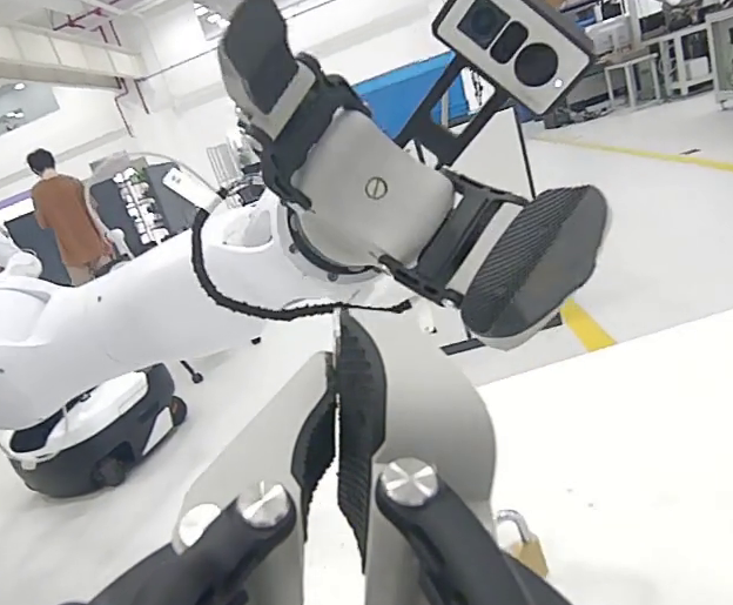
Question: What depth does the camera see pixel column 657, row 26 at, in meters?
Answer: approx. 6.04 metres

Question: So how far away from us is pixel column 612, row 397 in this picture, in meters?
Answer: approx. 0.53 metres

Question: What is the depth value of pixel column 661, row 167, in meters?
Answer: approx. 4.29 metres

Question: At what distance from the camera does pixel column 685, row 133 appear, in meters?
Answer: approx. 5.04 metres

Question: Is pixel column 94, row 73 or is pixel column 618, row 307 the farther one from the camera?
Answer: pixel column 94, row 73

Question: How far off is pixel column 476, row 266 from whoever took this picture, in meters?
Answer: approx. 0.20 metres

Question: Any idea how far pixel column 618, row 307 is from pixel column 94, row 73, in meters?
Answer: approx. 6.32 metres

